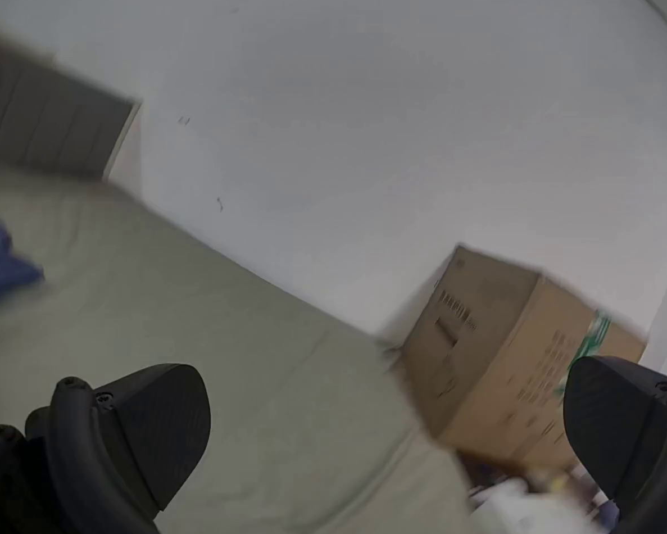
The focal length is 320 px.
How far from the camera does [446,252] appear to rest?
124.8 centimetres

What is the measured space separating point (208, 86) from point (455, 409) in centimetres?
145.8

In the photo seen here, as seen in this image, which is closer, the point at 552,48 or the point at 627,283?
the point at 552,48

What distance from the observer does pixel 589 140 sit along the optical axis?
3.644 feet

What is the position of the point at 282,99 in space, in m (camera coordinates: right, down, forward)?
(-0.223, -0.663, 1.164)

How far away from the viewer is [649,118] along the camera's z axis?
3.403 ft

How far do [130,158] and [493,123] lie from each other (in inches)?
63.89

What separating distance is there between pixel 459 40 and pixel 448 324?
1.190m

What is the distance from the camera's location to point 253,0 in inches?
42.45

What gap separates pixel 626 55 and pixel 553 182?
104.0 cm

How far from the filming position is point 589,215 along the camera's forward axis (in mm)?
1175

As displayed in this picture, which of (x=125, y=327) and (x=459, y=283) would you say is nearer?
(x=125, y=327)

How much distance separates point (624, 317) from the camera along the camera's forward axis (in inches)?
50.03

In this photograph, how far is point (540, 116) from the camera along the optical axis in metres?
1.114

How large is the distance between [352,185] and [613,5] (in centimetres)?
199.7

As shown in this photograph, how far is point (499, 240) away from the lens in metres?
1.226

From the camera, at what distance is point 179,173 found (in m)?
1.231

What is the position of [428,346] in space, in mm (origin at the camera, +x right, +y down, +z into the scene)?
(316, 280, 1053)

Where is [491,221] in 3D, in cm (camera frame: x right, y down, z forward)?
(65.9, -17.9, 121.4)
